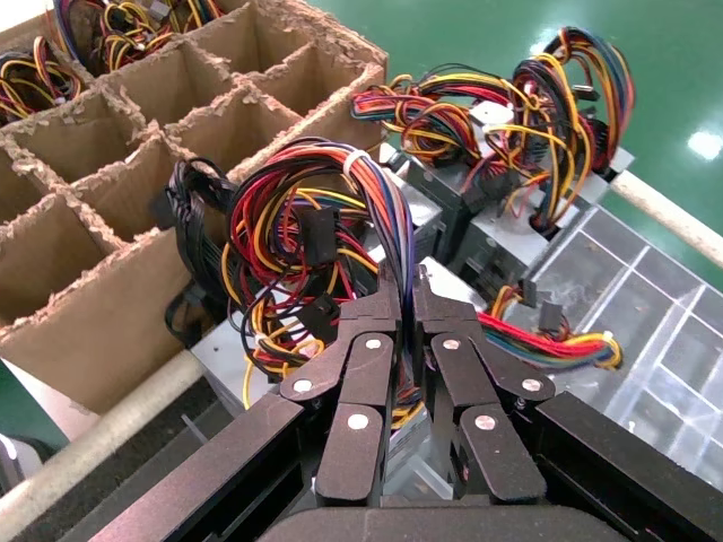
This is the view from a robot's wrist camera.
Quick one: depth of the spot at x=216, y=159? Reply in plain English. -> That's 48 cm.
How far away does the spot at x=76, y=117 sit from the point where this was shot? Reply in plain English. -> Close to 44 cm.
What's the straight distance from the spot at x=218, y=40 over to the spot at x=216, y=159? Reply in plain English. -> It's about 13 cm.
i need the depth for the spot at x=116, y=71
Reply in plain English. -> Roughly 45 cm from the viewpoint.
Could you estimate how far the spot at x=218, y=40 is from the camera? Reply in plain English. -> Somewhere near 51 cm.
